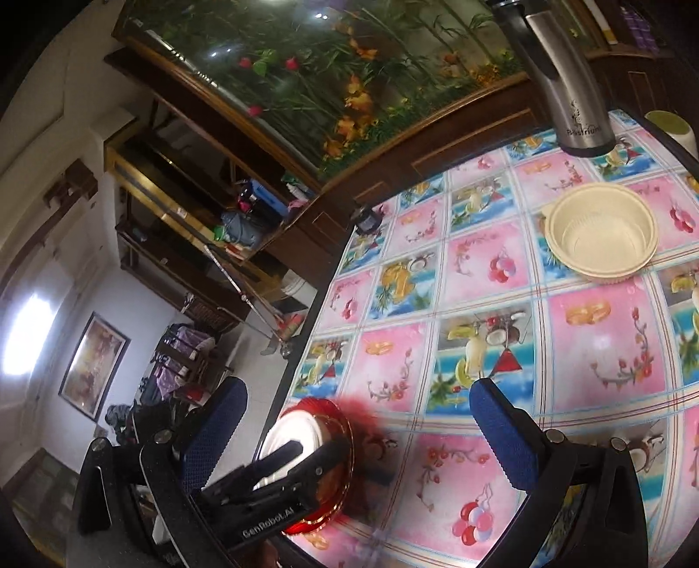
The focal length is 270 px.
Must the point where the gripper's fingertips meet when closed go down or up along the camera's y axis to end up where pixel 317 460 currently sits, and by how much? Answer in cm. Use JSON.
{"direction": "down", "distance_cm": 7.0}

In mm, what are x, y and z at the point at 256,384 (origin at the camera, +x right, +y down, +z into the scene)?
(-940, 783, 2320)

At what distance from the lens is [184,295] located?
413.1 cm

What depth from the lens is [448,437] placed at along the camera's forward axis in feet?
0.797

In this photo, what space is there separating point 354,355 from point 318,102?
130.1cm

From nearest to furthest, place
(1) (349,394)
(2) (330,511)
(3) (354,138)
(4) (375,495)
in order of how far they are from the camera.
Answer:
(2) (330,511), (4) (375,495), (1) (349,394), (3) (354,138)

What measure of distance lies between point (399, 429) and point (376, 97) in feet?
4.354

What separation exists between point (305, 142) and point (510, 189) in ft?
4.318

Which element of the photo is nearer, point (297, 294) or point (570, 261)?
point (570, 261)

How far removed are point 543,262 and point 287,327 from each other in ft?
7.697

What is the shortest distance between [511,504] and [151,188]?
2.635 meters

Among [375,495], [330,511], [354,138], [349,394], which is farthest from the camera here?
[354,138]

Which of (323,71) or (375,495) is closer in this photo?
(375,495)

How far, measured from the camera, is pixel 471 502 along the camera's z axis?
18.2 cm

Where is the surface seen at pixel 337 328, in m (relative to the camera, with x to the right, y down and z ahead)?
(-0.037, 0.052, 0.506)

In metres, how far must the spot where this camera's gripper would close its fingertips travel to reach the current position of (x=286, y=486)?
0.086

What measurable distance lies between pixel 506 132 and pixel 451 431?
4.067 feet

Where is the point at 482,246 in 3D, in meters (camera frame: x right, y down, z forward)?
(0.184, -0.080, 0.360)

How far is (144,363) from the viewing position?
3.513 meters

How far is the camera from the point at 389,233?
57.9 centimetres

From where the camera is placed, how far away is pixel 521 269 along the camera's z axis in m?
0.291

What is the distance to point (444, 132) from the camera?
1.003 metres

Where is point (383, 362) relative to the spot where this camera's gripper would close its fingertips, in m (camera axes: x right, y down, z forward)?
(0.037, 0.050, 0.246)

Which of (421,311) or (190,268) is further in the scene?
(190,268)

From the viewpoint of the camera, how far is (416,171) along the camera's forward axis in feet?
4.020

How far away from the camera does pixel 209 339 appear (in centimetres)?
306.1

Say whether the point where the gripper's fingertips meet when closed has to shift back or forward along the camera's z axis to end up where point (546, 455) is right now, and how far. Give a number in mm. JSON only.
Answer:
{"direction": "back", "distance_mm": 73}
